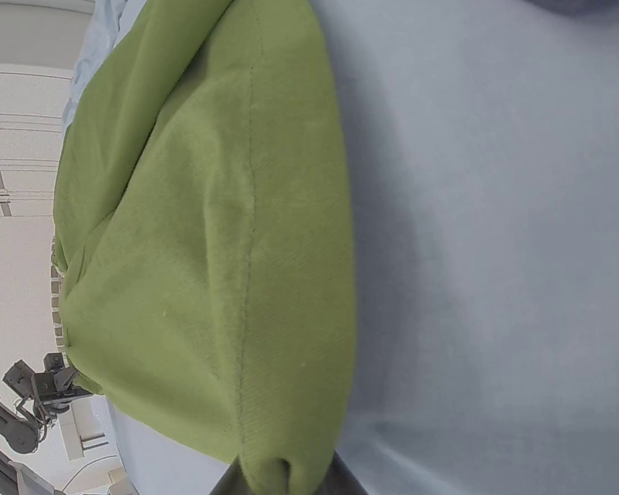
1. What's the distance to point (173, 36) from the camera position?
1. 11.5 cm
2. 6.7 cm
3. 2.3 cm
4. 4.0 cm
1
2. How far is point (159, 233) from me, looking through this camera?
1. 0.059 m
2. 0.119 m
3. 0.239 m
2
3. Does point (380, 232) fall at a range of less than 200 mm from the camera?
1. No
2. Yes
2
